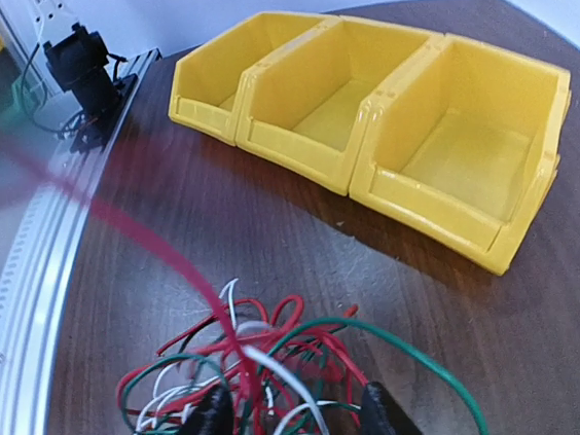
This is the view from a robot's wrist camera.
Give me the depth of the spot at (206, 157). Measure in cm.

Roughly 35.2 centimetres.

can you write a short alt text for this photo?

a tangle of coloured wires lies on a dark wooden table near some empty plastic bins.

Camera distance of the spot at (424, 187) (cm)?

I'd estimate 21.2 centimetres.

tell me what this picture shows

a close view of a dark tabletop with a messy bunch of red, white and green wires at the bottom, three empty yellow bins behind it, and a metal rail along the left.

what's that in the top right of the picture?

a row of yellow plastic bins

